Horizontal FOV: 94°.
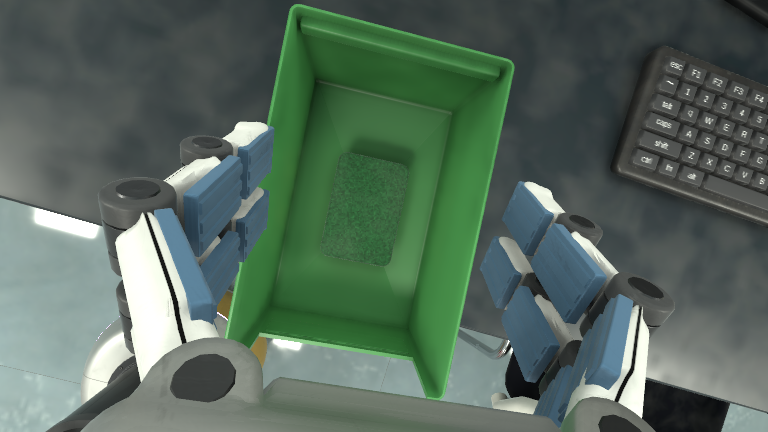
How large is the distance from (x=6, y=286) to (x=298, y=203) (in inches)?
51.13

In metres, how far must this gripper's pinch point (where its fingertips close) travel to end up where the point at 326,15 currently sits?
0.152

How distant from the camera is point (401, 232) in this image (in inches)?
14.12

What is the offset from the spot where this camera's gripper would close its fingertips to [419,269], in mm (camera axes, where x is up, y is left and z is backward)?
(-54, -34, -212)

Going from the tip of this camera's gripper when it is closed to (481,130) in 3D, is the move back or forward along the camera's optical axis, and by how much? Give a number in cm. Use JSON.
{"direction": "forward", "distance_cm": 12.1}

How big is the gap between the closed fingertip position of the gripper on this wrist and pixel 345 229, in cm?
17.6

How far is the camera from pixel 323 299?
0.354 metres

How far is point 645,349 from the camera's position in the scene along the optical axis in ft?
0.272

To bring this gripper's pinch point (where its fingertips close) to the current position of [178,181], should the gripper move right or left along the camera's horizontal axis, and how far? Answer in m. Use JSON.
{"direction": "left", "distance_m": 0.054}

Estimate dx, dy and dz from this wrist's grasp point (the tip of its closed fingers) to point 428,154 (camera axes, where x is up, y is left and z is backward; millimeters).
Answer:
(61, -43, -209)

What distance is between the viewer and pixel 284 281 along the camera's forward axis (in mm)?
349

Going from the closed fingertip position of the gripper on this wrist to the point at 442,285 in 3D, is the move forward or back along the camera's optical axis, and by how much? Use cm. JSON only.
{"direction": "forward", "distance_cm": 13.7}

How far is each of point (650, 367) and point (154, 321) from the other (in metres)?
0.498

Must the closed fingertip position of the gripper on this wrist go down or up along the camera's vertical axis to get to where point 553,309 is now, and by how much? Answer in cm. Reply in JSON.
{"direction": "down", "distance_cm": 3.4}

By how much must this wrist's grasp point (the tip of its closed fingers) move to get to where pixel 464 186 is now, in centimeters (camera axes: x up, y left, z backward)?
(2.3, -6.2, -13.3)

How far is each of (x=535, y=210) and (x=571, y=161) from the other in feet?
0.947

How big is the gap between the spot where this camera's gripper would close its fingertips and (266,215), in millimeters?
53

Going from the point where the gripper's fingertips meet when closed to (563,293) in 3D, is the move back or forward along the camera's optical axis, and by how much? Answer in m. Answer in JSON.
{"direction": "back", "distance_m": 0.039}

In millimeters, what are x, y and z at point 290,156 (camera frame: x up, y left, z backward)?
(50, 79, -302)

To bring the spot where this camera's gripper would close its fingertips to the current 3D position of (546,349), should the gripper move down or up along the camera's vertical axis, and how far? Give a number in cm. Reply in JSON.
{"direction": "down", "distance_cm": 4.2}
